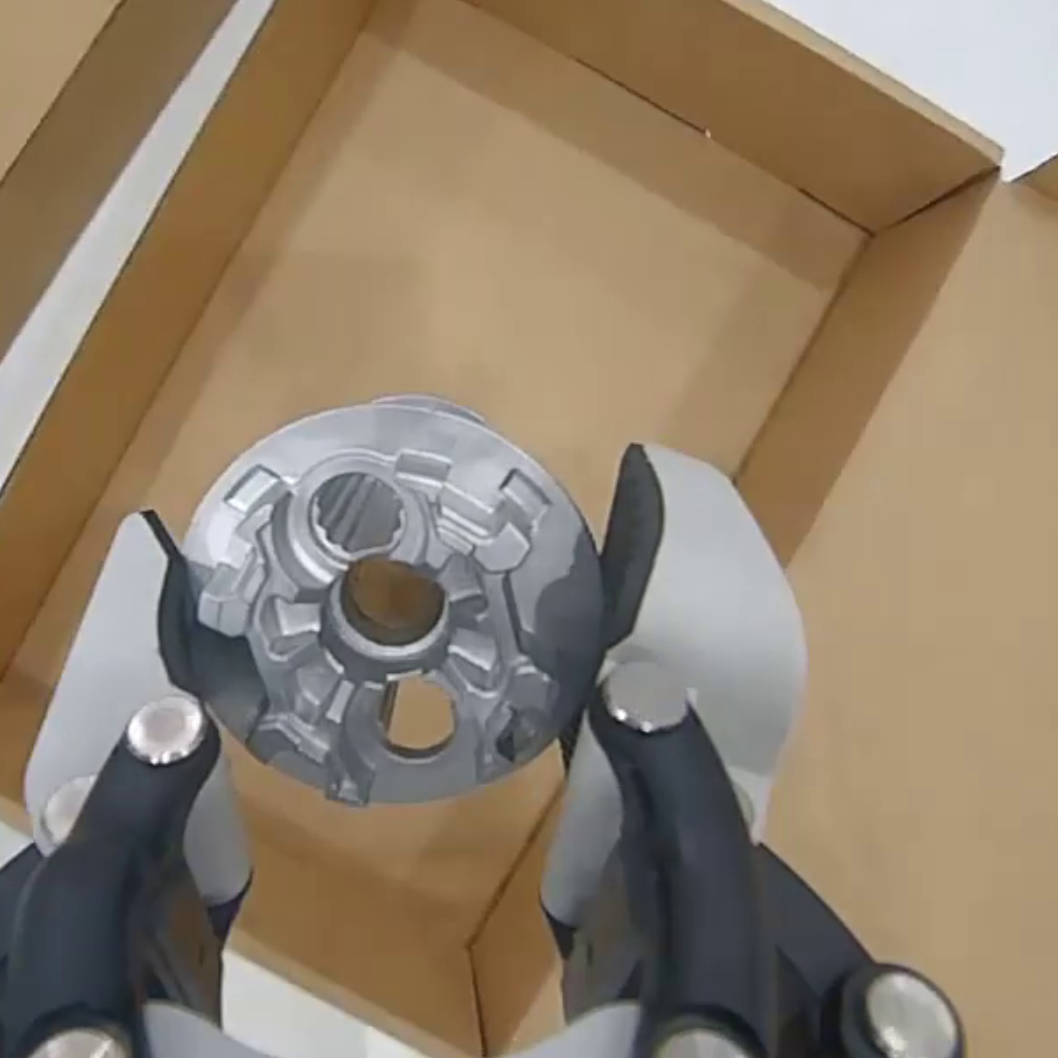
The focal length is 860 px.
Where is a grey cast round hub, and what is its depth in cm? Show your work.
Location: (383, 678)
Edges: (271, 767), (514, 446)
Size in the image = √((514 − 271)² + (767 − 446)²) = 403 px
Actual size ≈ 5.3 cm
Depth = focal length × actual size ÷ size in the image = 860 × 5.3 ÷ 403 = 11.3 cm
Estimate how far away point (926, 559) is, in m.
0.236
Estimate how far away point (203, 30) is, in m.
0.300
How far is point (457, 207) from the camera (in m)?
0.313
